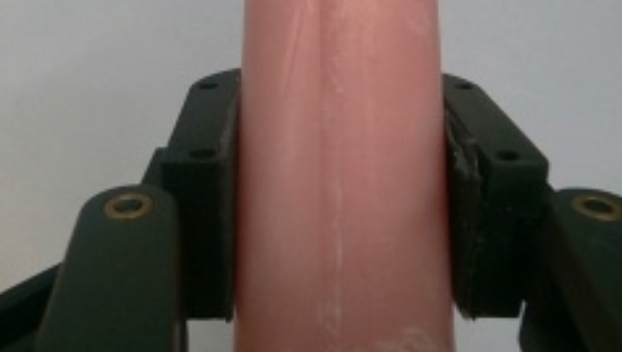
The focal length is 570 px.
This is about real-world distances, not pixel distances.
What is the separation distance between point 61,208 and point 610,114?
0.21m

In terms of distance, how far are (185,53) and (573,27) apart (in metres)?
0.16

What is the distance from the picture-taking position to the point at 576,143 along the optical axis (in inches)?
8.60

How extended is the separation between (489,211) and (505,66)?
0.556 ft

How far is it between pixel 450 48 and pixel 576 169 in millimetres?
65

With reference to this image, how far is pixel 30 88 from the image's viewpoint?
0.653 ft

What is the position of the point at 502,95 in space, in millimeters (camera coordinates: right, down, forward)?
(74, -31, 220)

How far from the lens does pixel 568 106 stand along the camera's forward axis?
22.2 cm

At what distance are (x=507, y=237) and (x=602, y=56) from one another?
0.627 ft

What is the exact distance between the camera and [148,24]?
0.694 feet

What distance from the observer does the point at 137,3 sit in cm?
21.4

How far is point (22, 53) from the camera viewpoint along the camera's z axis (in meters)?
0.20

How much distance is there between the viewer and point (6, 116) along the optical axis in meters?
0.20

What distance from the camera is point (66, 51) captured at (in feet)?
0.67

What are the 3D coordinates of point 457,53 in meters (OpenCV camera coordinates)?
(0.058, -0.048, 0.223)

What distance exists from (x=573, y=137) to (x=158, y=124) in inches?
6.11

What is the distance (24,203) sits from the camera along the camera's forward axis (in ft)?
0.61

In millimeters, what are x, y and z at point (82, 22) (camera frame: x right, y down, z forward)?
(-86, -58, 209)
